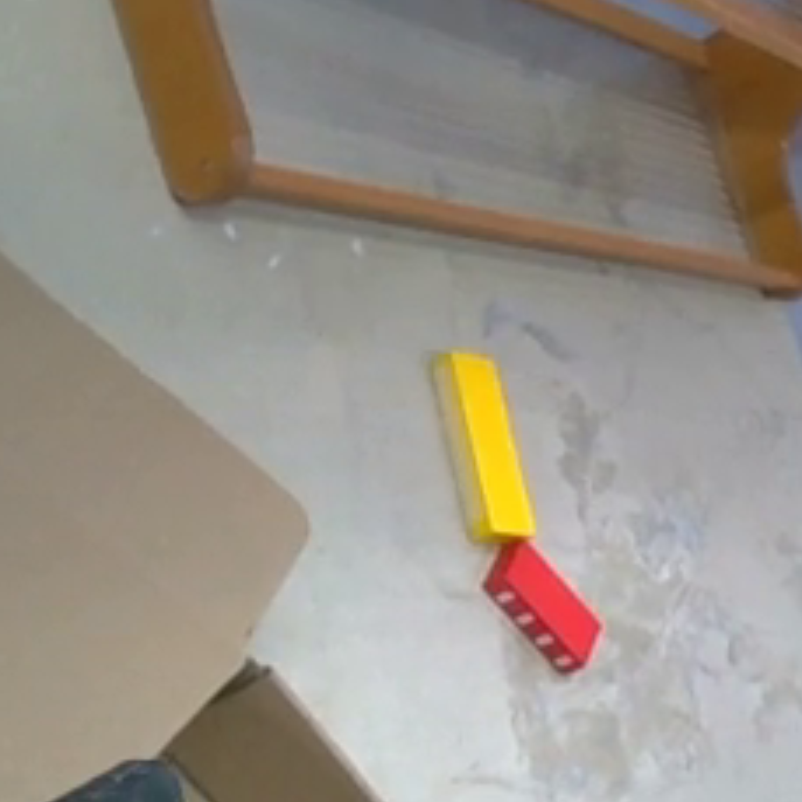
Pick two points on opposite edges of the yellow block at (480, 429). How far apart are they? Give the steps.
Actual size: about 8.8 cm
Edges: (465, 357), (504, 542)
Size in the image = sqrt((504 - 465)^2 + (542 - 357)^2) = 189 px
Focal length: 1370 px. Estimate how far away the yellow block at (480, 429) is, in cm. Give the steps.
Distance from the camera = focal length * actual size / size in the image = 1370 * 8.8 / 189 = 63.8 cm
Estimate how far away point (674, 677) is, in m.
0.68
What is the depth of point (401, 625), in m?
0.55
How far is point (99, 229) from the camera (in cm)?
49.5
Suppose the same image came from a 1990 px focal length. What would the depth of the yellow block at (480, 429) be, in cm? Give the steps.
Distance from the camera = focal length * actual size / size in the image = 1990 * 8.8 / 189 = 92.7 cm
